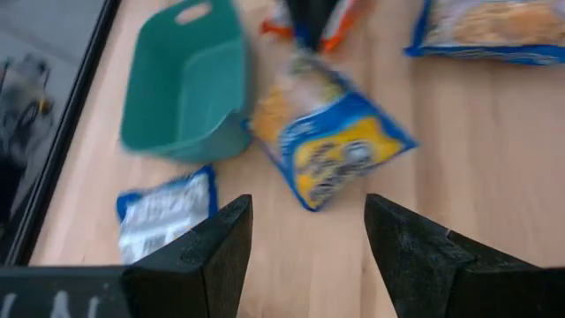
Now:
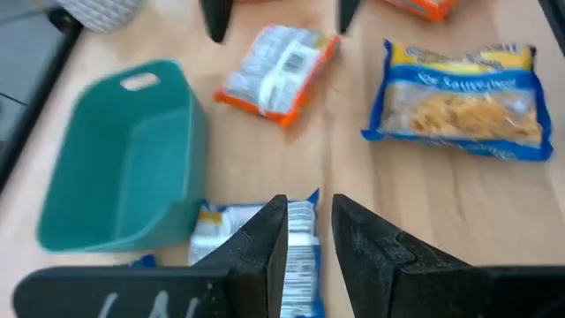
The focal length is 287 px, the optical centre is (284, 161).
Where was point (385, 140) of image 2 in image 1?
[427, 57]
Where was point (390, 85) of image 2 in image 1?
[434, 1]
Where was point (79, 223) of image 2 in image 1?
[149, 137]
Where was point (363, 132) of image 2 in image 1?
[405, 49]
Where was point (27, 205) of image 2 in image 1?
[100, 131]
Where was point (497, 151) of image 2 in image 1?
[540, 57]
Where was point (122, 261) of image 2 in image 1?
[181, 172]
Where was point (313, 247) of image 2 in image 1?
hidden
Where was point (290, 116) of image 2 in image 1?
[334, 38]
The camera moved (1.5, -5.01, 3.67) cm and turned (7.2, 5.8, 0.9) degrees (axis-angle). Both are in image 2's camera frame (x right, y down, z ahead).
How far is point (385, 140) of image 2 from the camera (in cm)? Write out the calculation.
Match in image 1: (427, 57)
Lens distortion: small
Without the rotation = (427, 57) rotated by (-7.2, -5.8, -0.9) degrees = (387, 98)
Parallax in y = 98 − 140 = -42 px
Pixels from centre = 98 − 161 = -63 px
Depth = (focal length × move down − pixels from centre × move ahead) / parallax = (287 × (-5.01) − (-63) × 3.67) / (-42) = (-1437.87 − (-231.21)) / (-42) = -1206.66 / (-42) = 28.7 cm
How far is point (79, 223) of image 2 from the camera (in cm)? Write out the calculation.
Match in image 1: (149, 137)
Lens distortion: small
Without the rotation = (149, 137) rotated by (-7.2, -5.8, -0.9) degrees = (112, 175)
Parallax in y = 175 − 223 = -48 px
Pixels from centre = 175 − 161 = 14 px
Depth = (focal length × move down − pixels from centre × move ahead) / parallax = (287 × (-5.01) − 14 × 3.67) / (-48) = (-1437.87 − 51.38) / (-48) = -1489.25 / (-48) = 31.0 cm
